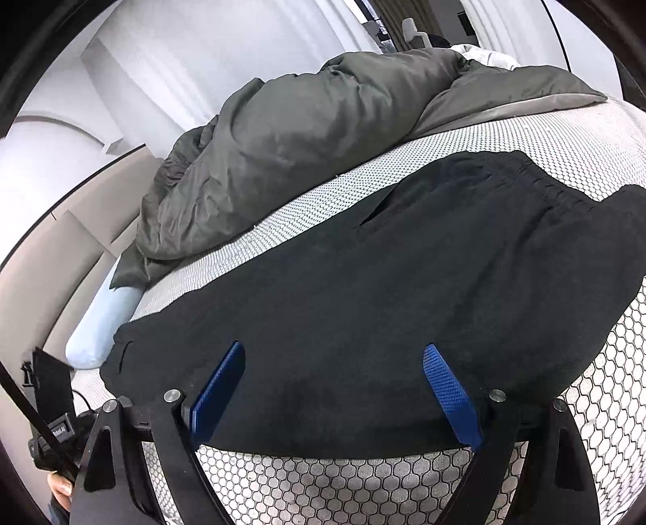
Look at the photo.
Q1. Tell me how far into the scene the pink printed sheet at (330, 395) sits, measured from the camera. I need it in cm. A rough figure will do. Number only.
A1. pink printed sheet not found

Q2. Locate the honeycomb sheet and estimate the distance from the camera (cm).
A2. (363, 485), 10 cm

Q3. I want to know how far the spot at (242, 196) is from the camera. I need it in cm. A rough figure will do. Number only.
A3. 52

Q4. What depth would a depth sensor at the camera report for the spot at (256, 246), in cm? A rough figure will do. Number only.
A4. 46

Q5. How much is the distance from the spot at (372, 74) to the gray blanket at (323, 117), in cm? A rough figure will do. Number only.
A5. 17

